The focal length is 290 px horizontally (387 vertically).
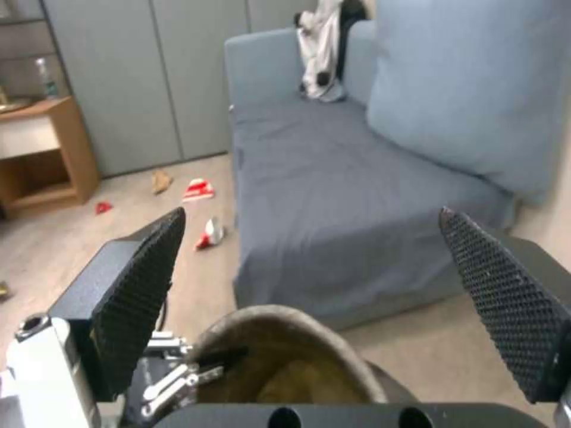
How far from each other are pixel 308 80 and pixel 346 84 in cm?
22.2

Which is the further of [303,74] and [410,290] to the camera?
[303,74]

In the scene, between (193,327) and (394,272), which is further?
(193,327)

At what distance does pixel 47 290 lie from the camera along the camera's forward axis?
3.849 ft

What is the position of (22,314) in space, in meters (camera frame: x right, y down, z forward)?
(-0.994, 0.280, 1.091)

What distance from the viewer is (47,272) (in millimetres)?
1270

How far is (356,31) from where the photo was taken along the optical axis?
54.75 inches

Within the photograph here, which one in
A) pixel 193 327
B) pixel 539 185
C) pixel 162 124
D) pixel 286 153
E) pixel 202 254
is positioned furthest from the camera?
pixel 162 124

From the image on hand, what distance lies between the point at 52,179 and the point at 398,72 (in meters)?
2.079

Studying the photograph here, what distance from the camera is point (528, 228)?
0.815 metres

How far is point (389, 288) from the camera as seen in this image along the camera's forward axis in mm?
756

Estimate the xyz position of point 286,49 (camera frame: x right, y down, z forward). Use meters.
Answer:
(0.003, -0.753, 1.762)

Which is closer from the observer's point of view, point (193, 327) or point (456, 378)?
point (456, 378)

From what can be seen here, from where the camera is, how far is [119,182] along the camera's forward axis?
6.295 feet

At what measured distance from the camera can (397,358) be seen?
79.0 cm

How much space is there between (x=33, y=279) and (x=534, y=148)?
1791mm

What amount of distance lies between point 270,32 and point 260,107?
0.432 m

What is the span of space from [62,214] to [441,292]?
1.926 meters

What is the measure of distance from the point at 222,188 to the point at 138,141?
2.328ft

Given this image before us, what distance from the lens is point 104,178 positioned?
198.2cm

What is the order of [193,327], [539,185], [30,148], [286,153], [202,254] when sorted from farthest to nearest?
[30,148]
[202,254]
[286,153]
[193,327]
[539,185]

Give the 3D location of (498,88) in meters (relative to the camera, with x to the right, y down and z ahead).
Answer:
(0.502, -0.224, 0.683)

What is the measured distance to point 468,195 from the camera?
752mm
